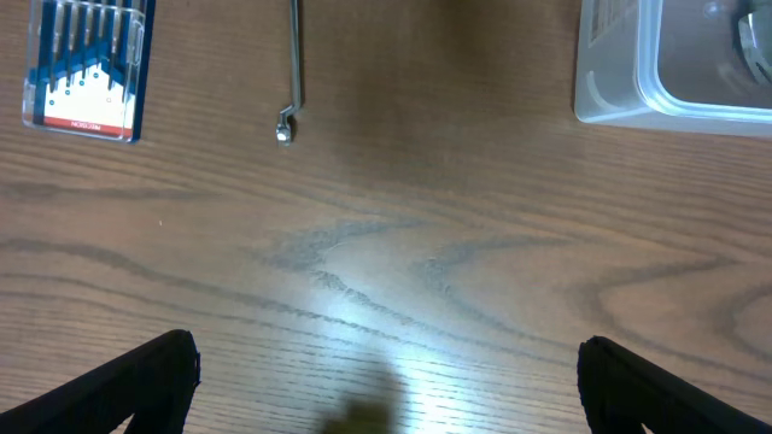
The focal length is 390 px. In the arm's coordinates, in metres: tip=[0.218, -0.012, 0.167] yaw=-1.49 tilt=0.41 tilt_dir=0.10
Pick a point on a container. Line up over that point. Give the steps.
Container: at (636, 72)
Going straight down, the gripper lands at: (389, 254)
Gap right in the image: about 0.108 m
Gap up in the image: about 0.096 m
Image right, in the arm's axes = (cos(yaw), sin(yaw)) = (cos(-1.49), sin(-1.49)) = (0.081, -0.997)
Image up, in the arm's axes = (-sin(yaw), cos(yaw)) = (0.997, 0.081)
Move = gap right * image right + gap up * image up = 0.108 * (0.081, -0.997) + 0.096 * (0.997, 0.081) = (0.104, -0.100) m
New position = tip + move = (0.218, -0.012) + (0.104, -0.100) = (0.322, -0.112) m
Distance to move = sqrt(0.104^2 + (-0.100)^2) = 0.144 m
Lined up already (within 0.02 m)? 0.144 >= 0.02, so no
